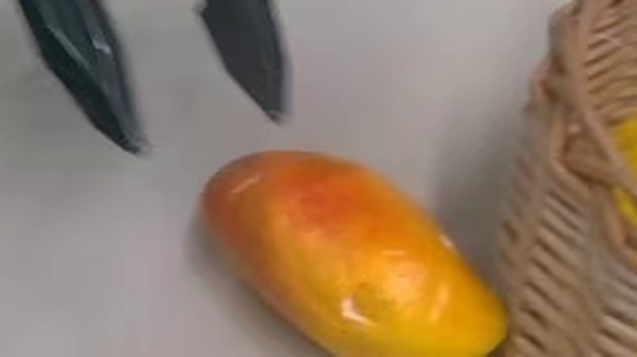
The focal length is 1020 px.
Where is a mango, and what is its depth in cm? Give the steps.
Position in the image: (330, 245)
Endpoints: (301, 327), (404, 199)
Apparent size = √((404 − 301)² + (327 − 199)²) = 164 px
Physical size ≈ 5.1 cm
Depth = focal length × physical size / apparent size = 1020 × 5.1 / 164 = 31.7 cm
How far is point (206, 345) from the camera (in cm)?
32.5
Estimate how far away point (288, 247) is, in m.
0.307
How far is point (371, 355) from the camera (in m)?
0.296
